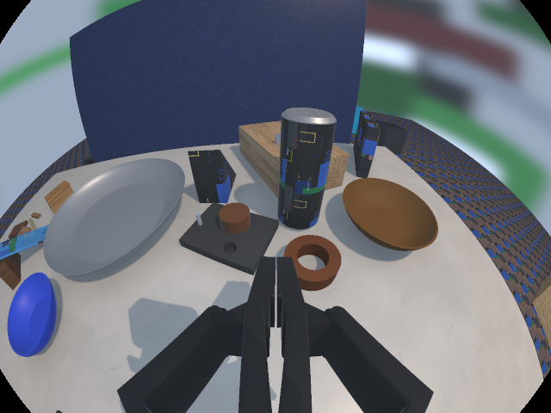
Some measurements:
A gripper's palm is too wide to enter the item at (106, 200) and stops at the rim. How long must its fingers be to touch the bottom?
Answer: 3.1 cm.
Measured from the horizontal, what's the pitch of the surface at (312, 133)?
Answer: 90 degrees.
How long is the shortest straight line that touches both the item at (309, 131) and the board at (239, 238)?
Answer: 0.4 cm.
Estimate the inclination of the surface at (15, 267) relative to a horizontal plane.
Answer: 90 degrees.
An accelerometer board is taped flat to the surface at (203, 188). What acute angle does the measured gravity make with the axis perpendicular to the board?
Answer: 90 degrees.
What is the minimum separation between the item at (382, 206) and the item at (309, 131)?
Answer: 2.6 cm.
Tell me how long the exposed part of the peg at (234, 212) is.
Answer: 1.7 cm.
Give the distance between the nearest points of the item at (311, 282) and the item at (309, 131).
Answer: 2.2 cm.
